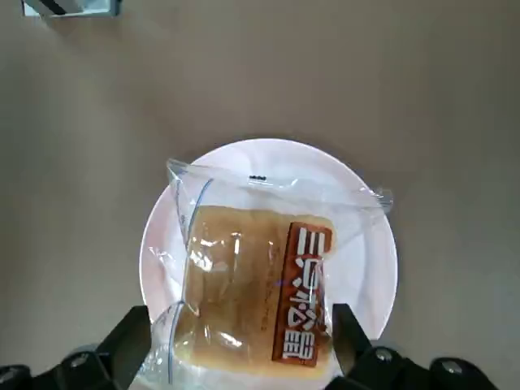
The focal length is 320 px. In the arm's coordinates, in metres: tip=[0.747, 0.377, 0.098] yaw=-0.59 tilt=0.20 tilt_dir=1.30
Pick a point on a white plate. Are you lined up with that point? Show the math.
White plate: pixel (367, 288)
Going straight down, the gripper lands at: (243, 306)
Offset right in the picture ~ 0.080 m
Offset up in the picture ~ -0.006 m (measured parallel to the ground, though from here the point appears above the landing spot)
Picture right, in the arm's axes = (cos(yaw), sin(yaw)) = (cos(-0.59), sin(-0.59)) = (0.831, -0.556)
Picture up, in the arm's axes = (-sin(yaw), cos(yaw)) = (0.556, 0.831)
Move = offset right * picture right + offset up * picture up = 0.080 * (0.831, -0.556) + (-0.006) * (0.556, 0.831) = (0.063, -0.049) m
Target = tip + move = (0.747, 0.377) + (0.063, -0.049) = (0.810, 0.328) m
Length of the move = sqrt(0.063**2 + (-0.049)**2) = 0.080 m
Lined up (within 0.02 m)? 0.080 >= 0.02, so no
